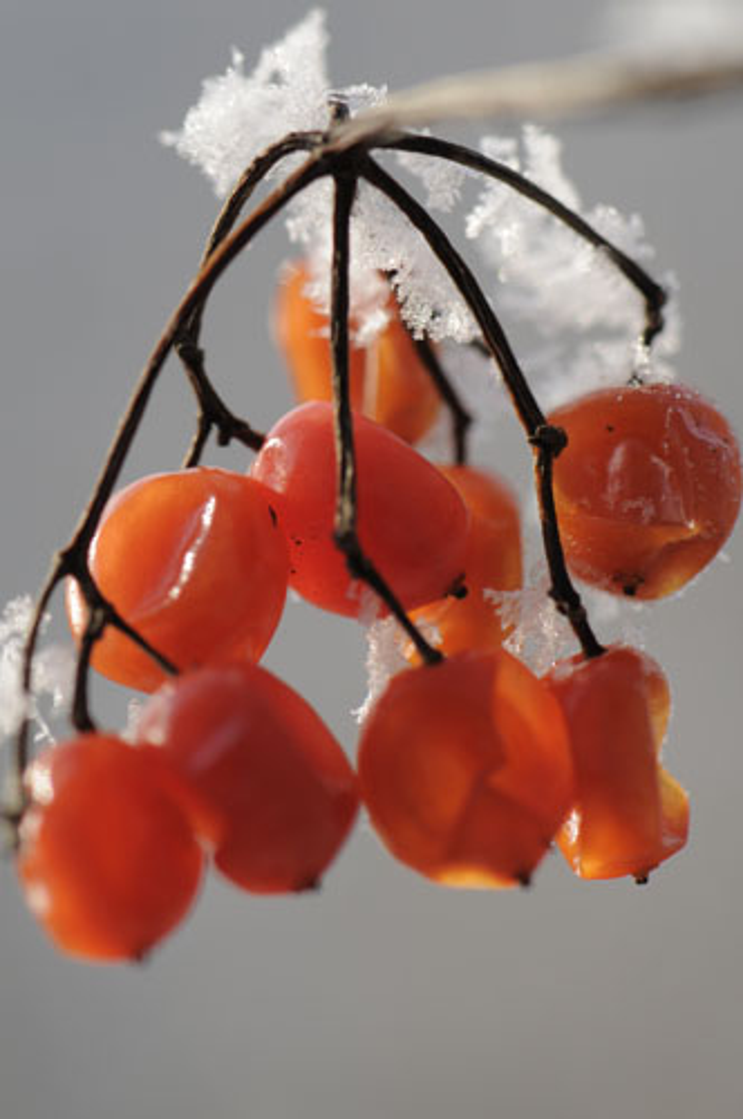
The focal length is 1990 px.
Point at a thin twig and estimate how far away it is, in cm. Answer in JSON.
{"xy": [518, 395], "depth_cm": 7.9}
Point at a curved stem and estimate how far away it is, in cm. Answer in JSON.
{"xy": [126, 439], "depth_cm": 7.3}
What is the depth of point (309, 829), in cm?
6.7
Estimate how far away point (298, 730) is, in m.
0.068
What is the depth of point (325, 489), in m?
0.077
